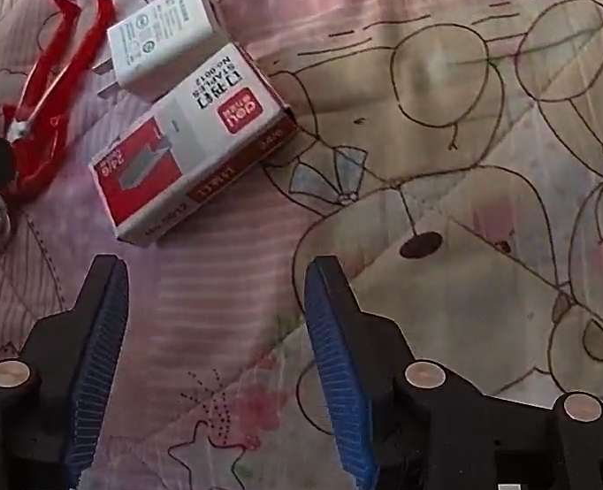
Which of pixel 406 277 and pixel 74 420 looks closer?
pixel 74 420

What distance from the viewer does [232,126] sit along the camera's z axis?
16.7 centimetres

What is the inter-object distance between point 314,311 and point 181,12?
12.4 centimetres

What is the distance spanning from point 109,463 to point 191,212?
3.78 inches

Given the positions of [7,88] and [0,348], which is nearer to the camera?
[0,348]

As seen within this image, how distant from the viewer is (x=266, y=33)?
0.187 m

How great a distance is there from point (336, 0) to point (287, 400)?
134 mm

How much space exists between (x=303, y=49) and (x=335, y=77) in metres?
0.017

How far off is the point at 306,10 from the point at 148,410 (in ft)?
0.498

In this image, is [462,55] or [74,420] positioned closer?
[74,420]

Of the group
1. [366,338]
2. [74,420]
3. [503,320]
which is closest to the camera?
[74,420]

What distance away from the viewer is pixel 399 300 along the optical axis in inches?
6.10

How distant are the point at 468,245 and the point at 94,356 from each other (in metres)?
0.105

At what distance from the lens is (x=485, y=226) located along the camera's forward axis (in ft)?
0.491

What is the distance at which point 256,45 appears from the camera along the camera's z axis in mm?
188

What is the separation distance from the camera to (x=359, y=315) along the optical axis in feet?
0.343

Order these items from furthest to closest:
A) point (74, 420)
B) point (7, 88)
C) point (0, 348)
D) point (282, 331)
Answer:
point (7, 88) → point (0, 348) → point (282, 331) → point (74, 420)

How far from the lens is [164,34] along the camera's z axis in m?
0.181

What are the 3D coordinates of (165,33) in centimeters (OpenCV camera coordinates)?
(-4.8, -7.6, 18.0)

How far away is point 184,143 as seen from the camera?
0.172 m

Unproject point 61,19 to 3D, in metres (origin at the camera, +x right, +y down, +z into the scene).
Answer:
(-0.118, -0.110, 0.233)

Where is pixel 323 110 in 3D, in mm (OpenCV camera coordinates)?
(8, -44, 174)

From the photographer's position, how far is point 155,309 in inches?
7.14
